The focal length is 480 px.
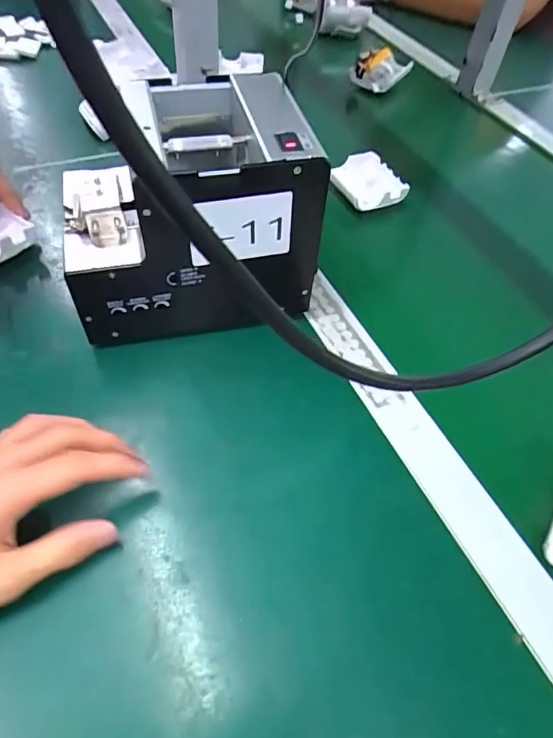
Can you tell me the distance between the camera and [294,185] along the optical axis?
12.19 inches

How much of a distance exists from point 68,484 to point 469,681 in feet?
0.83

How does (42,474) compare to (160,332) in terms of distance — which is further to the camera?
(160,332)

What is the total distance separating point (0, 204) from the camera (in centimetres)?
43.7

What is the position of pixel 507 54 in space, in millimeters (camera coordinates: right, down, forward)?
(324, -441, 680)

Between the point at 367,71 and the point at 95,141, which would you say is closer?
the point at 95,141

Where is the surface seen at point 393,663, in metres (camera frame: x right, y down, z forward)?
(0.070, 0.175, 0.288)

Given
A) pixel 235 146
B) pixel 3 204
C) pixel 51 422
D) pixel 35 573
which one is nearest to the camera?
pixel 35 573

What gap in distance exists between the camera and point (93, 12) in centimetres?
83.3

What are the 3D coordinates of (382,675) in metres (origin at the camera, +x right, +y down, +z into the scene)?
(0.062, 0.180, 0.284)

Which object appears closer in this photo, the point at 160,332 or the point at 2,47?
the point at 160,332

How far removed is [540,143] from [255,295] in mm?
642

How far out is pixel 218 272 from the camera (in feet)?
1.16

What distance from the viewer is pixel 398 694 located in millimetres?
276

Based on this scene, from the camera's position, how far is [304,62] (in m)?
0.85

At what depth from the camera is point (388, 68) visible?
67.8cm

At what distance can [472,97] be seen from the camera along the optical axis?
70.0 centimetres

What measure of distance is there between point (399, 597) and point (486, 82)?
71.6cm

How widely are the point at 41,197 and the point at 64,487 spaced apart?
346 millimetres

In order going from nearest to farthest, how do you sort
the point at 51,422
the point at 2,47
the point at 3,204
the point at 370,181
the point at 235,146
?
the point at 51,422, the point at 235,146, the point at 3,204, the point at 370,181, the point at 2,47

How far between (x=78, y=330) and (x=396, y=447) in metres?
0.30

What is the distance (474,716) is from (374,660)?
5.8 cm

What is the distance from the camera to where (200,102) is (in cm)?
37.0
